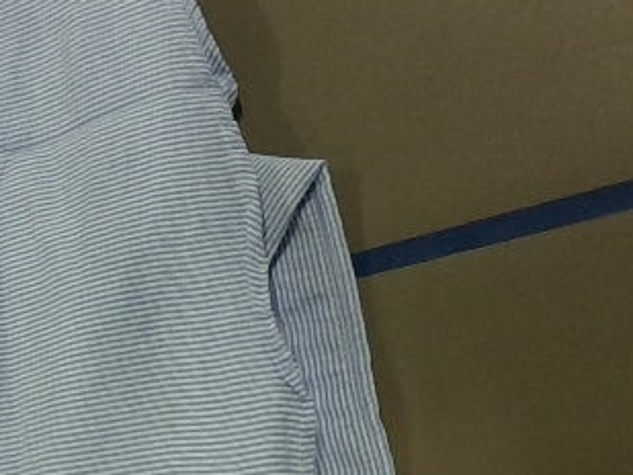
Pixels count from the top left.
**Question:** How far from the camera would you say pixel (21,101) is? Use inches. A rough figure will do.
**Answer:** 17 inches

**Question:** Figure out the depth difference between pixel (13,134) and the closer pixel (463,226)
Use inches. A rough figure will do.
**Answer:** 3 inches

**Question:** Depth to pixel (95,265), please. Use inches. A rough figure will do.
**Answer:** 15 inches

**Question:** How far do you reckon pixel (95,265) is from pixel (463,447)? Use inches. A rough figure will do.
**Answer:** 7 inches

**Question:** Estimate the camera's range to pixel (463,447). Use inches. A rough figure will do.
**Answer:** 13 inches

